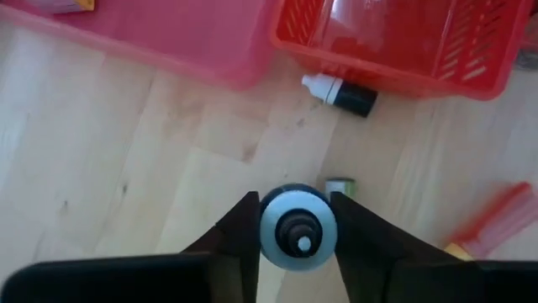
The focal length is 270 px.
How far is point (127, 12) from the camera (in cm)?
21.0
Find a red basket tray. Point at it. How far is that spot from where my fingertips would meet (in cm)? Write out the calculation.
Where the fingertips would meet: at (296, 201), depth ~ 11.0 cm
Red basket tray: at (421, 49), depth ~ 17.8 cm
Ahead = object depth - fingertip depth = 17.8 - 11.0 = 6.8 cm
Right of the fingertips ~ 8.9 cm
Down from the fingertips ~ -8.8 cm
Total distance = sqrt(ahead**2 + right**2 + down**2) = sqrt(6.8**2 + 8.9**2 + (-8.8)**2) = 14.2 cm
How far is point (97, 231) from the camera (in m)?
0.208
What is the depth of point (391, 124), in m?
0.181
